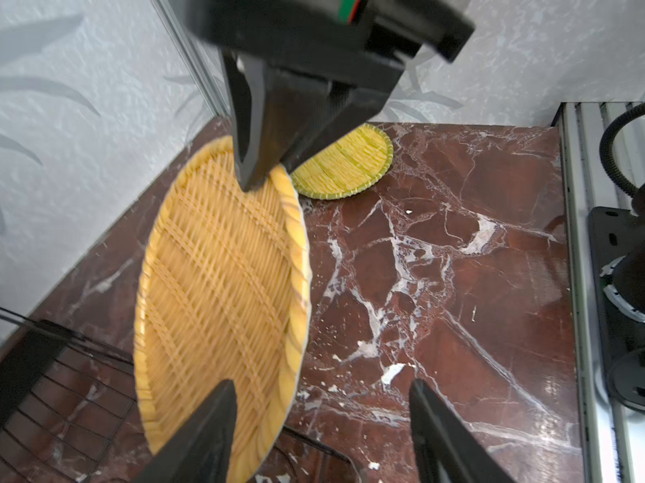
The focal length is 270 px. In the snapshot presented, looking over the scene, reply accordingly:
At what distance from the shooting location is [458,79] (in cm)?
46.7

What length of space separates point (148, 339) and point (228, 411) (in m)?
0.143

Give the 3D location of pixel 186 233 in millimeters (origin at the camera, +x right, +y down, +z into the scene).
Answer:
(-95, -5, 191)

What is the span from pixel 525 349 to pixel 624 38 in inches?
16.37

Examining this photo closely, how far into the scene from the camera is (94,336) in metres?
0.382

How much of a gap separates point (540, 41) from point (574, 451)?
47.6 centimetres

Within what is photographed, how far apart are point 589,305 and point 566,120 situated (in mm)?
296

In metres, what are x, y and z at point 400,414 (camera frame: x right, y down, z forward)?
(0.073, 0.152, 0.255)

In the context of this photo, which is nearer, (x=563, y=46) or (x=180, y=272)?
(x=180, y=272)

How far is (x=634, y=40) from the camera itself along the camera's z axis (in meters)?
0.354

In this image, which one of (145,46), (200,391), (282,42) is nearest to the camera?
(282,42)

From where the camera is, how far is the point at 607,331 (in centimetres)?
24.7

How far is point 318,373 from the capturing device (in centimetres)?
29.0

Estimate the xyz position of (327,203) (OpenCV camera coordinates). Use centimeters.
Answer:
(0.7, -5.6, 42.8)

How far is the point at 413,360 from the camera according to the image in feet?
0.912

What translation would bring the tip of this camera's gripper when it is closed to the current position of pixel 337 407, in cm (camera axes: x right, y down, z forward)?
(1.4, 10.4, 17.4)

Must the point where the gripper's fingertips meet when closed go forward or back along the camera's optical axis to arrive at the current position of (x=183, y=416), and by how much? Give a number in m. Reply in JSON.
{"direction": "forward", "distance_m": 0.062}

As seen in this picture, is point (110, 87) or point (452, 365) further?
point (110, 87)

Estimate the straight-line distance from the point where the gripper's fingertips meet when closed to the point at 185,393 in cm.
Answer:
11.1

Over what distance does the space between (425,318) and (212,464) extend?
26.3cm

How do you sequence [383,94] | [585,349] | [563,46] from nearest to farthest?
[383,94] → [585,349] → [563,46]

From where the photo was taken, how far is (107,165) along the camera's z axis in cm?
53.2

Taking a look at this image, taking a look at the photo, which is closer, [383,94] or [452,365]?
[383,94]

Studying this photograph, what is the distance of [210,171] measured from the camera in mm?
174

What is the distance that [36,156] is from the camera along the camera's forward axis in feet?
1.450

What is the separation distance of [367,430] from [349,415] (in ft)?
0.064

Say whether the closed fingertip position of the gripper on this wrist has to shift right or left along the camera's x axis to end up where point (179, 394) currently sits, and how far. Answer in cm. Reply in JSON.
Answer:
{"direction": "left", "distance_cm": 8.7}
